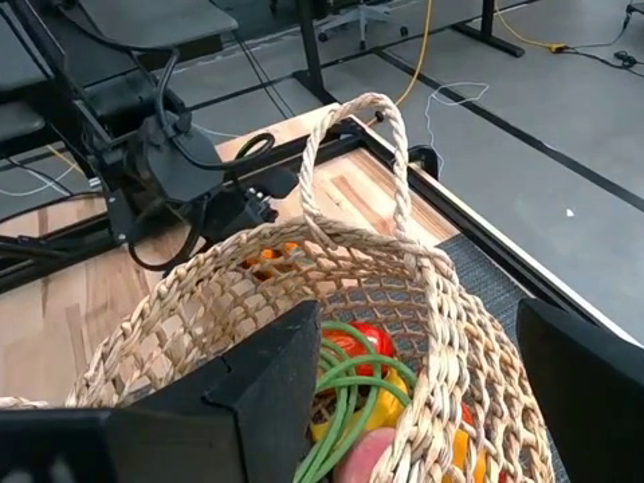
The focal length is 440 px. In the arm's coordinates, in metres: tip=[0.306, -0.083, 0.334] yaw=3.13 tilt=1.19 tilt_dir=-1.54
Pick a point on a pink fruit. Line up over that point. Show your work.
Pink fruit: at (358, 464)
Going straight down, the gripper lands: below the image
Error right in the image ≈ -0.056 m
Error up in the image ≈ 0.064 m
Image right, in the arm's axes = (cos(yaw), sin(yaw)) = (cos(3.13), sin(3.13)) = (-1.000, 0.012)
Image up, in the arm's axes = (-sin(yaw), cos(yaw)) = (-0.012, -1.000)
Move = error right × image right + error up × image up = -0.056 × (-1.000, 0.012) + 0.064 × (-0.012, -1.000) = (0.055, -0.065) m
Goal = tip + move = (0.306, -0.083) + (0.055, -0.065) = (0.361, -0.148) m
Distance to move = √(0.055² + (-0.065)²) = 0.085 m
Lined up to begin with (within 0.02 m)? 0.085 ≥ 0.02, so no
